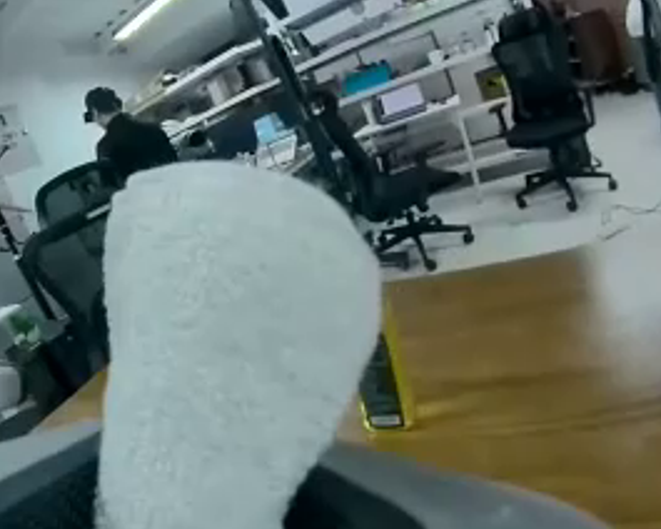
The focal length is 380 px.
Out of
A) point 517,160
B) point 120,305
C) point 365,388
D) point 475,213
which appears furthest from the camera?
point 517,160

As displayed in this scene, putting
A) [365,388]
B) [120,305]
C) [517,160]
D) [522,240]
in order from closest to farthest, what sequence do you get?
[120,305]
[365,388]
[522,240]
[517,160]

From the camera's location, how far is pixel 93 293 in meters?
1.012

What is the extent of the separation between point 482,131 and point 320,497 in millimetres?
4931

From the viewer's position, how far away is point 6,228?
132.1 centimetres

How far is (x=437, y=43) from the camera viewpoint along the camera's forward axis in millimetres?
4168

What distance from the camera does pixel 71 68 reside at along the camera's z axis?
284.2cm

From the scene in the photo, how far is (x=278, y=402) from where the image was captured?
2.90 inches

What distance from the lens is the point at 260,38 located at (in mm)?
1464

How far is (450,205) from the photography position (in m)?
3.012

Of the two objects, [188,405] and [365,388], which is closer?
[188,405]

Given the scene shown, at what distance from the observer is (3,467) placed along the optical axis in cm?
5.4

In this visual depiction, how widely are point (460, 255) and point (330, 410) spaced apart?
230.6 cm

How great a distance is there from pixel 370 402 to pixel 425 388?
0.292 ft

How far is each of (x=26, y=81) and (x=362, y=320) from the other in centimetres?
383.0

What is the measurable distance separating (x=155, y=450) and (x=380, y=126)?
3.098 metres

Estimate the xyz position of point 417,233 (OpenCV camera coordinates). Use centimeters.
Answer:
(52.9, -18.3, 239.5)

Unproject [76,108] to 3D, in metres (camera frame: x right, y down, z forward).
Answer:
(-2.322, -1.520, 2.830)

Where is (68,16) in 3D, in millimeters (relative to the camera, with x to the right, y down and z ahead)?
(-2338, -2469, 2584)

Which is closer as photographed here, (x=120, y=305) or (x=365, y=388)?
(x=120, y=305)

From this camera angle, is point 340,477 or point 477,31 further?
point 477,31

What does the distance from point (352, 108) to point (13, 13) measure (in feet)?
10.160

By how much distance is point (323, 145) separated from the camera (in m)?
2.117
